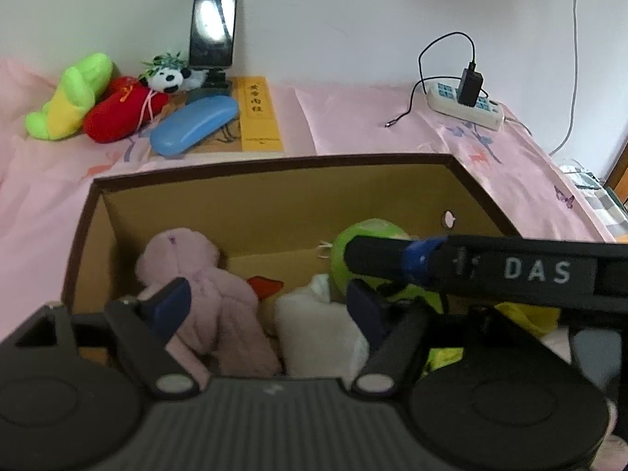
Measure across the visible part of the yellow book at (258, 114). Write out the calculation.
Real size ≈ 5.6 cm
Endpoints: (238, 118), (275, 112)
Apparent size = sqrt((275 - 238)^2 + (118 - 112)^2) = 37 px
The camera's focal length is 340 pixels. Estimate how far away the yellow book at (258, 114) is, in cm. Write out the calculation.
Depth = focal length * real size / apparent size = 340 * 5.6 / 37 = 51.5 cm
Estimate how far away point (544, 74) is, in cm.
63.3
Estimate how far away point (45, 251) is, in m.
0.30
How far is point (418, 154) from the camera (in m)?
0.28
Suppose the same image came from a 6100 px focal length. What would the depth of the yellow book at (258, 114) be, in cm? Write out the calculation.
Depth = focal length * real size / apparent size = 6100 * 5.6 / 37 = 923.2 cm
